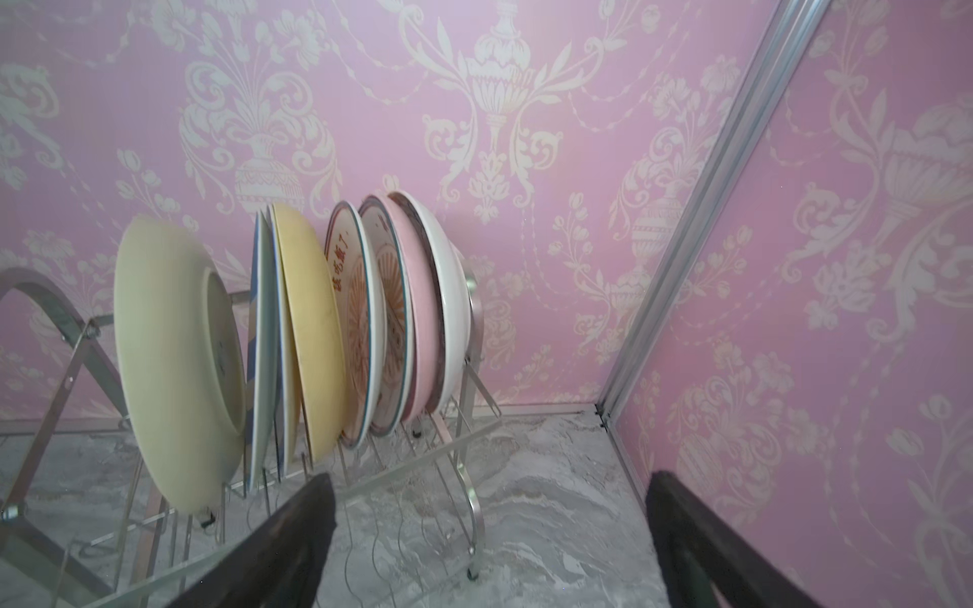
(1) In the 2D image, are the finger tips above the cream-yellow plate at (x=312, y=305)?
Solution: No
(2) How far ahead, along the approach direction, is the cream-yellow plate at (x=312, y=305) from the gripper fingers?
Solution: About 5.0 in
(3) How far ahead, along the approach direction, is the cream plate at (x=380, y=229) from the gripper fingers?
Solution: About 8.2 in
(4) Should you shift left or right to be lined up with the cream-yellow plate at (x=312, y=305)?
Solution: Left
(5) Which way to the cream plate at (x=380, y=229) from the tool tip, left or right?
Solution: Left
